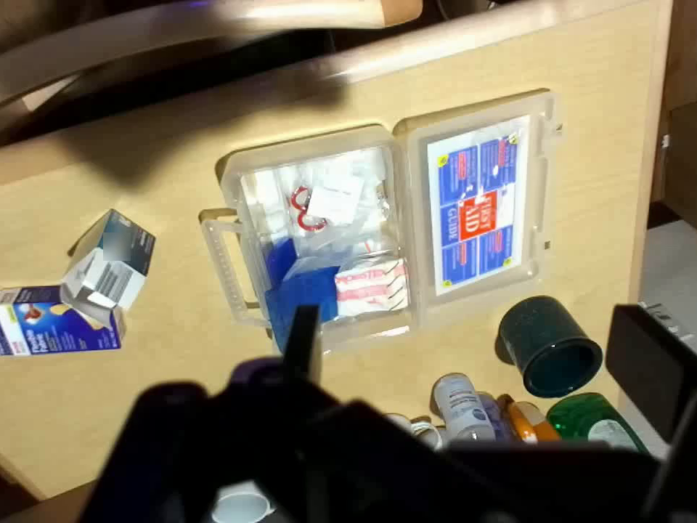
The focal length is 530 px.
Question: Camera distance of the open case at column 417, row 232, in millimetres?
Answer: 588

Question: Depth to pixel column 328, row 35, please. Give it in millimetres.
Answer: 485

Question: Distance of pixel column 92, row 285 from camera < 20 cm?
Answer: No.

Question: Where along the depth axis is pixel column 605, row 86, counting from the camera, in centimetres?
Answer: 55.9

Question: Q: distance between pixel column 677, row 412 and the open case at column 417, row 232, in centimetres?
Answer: 46.9

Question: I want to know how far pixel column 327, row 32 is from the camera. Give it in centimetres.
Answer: 48.2

